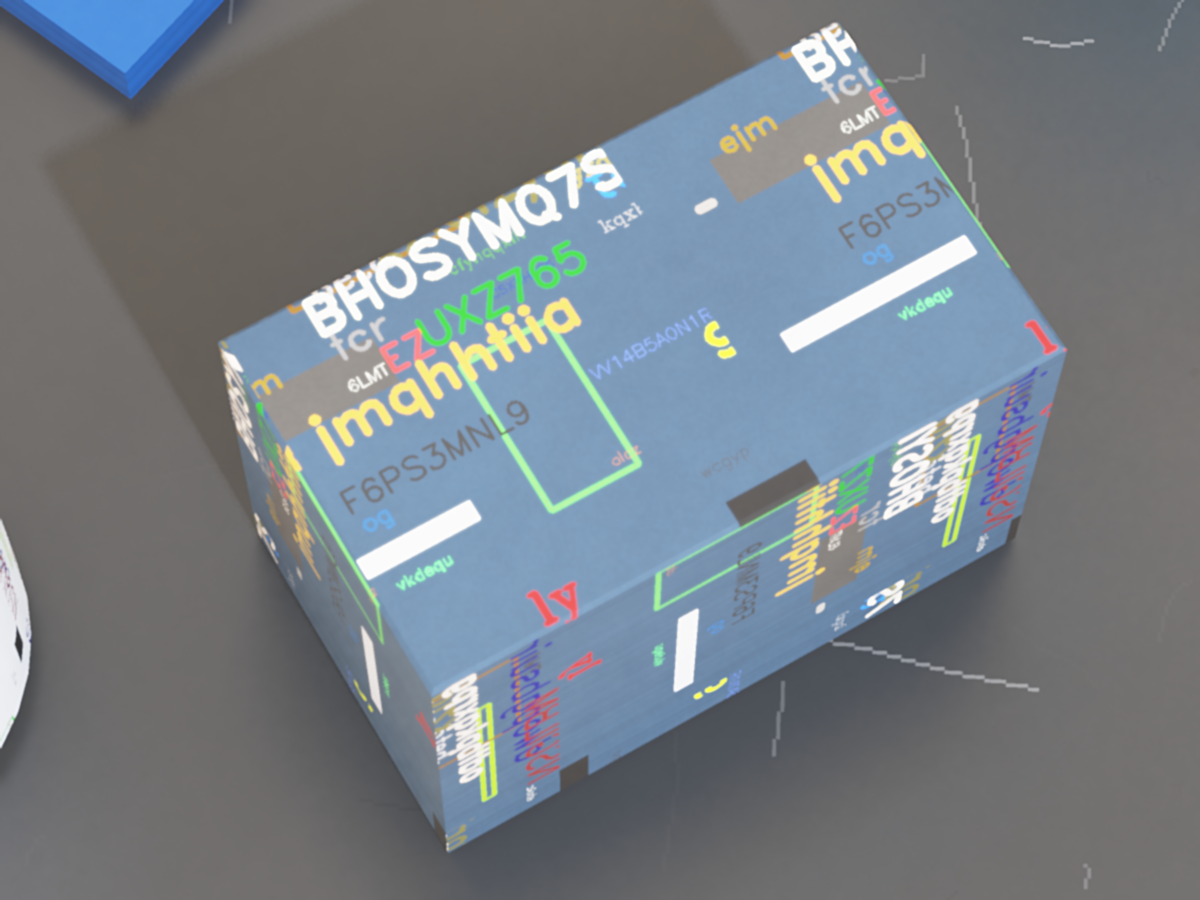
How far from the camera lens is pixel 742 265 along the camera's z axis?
23.45 inches

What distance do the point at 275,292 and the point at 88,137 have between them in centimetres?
4.6

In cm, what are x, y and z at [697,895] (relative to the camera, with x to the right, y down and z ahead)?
(1.6, 7.4, 63.7)

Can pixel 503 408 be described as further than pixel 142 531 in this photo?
No

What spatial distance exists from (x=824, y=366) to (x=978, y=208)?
10.9 centimetres

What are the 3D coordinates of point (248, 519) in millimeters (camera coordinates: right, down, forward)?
(-61, 12, 664)

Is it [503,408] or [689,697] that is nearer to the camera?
[503,408]

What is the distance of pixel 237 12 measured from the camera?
703 mm

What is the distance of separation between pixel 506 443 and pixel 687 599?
38 millimetres

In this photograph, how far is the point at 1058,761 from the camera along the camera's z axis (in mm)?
647

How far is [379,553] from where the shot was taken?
576 millimetres

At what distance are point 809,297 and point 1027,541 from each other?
89 mm

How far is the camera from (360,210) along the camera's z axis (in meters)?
0.69

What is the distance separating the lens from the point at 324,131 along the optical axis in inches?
27.30

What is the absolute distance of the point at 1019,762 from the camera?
647 millimetres

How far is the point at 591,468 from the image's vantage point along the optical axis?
0.58 m

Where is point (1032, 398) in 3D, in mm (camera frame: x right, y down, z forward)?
(68, -8, 602)

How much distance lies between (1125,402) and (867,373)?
9.9cm

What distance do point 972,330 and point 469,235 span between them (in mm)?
79

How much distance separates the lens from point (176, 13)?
2.270ft

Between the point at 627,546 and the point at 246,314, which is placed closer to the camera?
the point at 627,546
